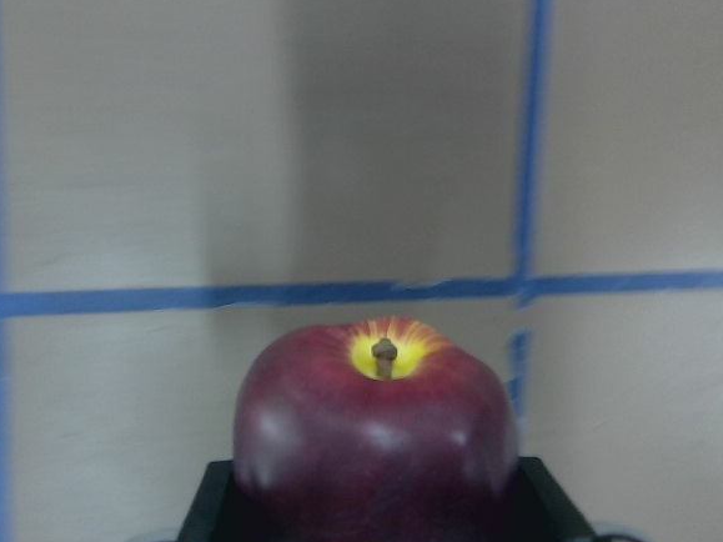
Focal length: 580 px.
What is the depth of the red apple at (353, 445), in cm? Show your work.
Real size ≈ 7.3 cm
Opposite edges: (235, 445), (516, 445)
Apparent size = 516 - 235 = 281 px
Depth = focal length · real size / apparent size = 580 · 7.3 / 281 = 15.1 cm
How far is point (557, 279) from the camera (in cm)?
29.0
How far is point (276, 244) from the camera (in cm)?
26.3
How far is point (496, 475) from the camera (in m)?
0.14
